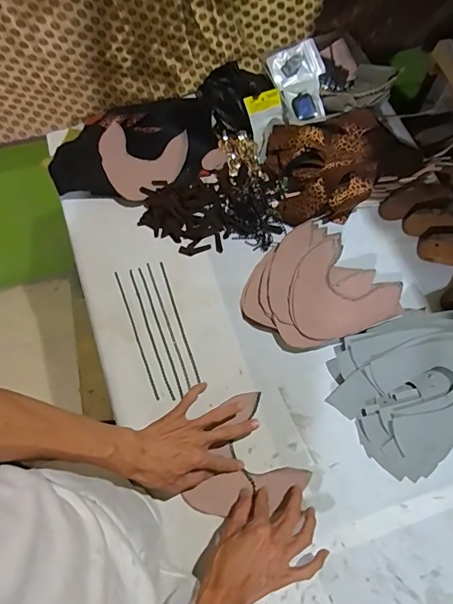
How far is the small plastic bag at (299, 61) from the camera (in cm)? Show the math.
Opposite edges: (270, 77), (320, 55)
True size ≈ 10.5 cm
Size in the image = sqrt((320 - 270)^2 + (77 - 55)^2) = 55 px
Focal length ≈ 400 px
Distance from the camera = focal length * true size / size in the image = 400 * 10.5 / 55 = 76.4 cm
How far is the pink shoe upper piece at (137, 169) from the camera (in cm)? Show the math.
Opposite edges: (98, 149), (188, 149)
True size ≈ 16.8 cm
Size in the image = 188 - 98 = 90 px
Distance from the camera = focal length * true size / size in the image = 400 * 16.8 / 90 = 74.7 cm
